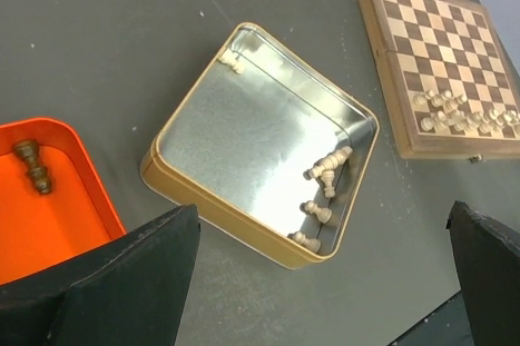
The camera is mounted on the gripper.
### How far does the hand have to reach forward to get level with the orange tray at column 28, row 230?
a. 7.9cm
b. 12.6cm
a

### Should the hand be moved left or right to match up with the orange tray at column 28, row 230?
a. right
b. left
b

